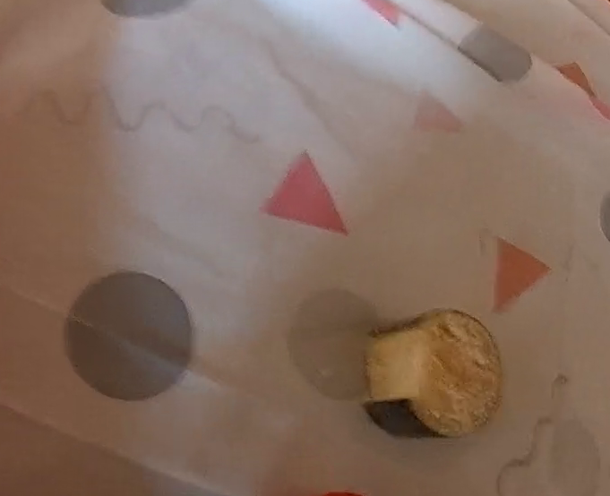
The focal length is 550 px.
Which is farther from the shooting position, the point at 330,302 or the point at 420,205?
the point at 420,205

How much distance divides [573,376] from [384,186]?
98 mm

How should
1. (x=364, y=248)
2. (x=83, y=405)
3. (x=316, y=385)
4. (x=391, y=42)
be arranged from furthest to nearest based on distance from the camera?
1. (x=391, y=42)
2. (x=364, y=248)
3. (x=316, y=385)
4. (x=83, y=405)

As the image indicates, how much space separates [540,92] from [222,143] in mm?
139

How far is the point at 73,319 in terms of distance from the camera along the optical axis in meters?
0.117

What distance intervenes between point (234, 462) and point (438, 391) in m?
0.052

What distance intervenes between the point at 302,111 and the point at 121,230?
6.9cm

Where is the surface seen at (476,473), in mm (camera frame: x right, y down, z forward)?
(50, 65, 146)

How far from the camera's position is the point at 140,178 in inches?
5.46

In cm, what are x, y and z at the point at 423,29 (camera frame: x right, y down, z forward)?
(4.3, -8.7, 19.8)

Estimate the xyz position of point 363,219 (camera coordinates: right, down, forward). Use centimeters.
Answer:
(1.7, -0.9, 16.4)

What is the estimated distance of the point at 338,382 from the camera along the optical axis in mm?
139

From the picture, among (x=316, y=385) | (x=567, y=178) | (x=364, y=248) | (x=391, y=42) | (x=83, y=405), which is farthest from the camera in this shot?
(x=567, y=178)

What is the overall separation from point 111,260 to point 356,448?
77mm

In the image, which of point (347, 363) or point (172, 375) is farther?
point (347, 363)

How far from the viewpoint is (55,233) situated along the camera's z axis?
0.407 ft

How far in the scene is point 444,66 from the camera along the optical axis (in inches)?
7.92

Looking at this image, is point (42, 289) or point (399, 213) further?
point (399, 213)

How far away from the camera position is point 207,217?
14.2 cm

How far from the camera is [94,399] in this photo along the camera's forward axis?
0.366 ft

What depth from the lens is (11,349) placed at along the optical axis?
109 mm

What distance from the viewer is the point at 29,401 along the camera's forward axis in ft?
0.346

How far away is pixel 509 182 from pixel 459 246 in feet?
0.143
